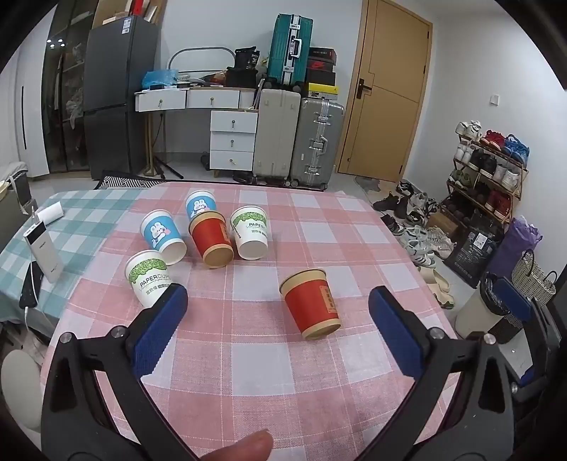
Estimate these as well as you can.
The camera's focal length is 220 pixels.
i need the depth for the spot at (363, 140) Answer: 225 centimetres
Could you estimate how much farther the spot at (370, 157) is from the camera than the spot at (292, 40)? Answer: 117 centimetres
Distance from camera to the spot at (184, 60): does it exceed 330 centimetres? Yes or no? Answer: no
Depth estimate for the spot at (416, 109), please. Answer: 206 centimetres
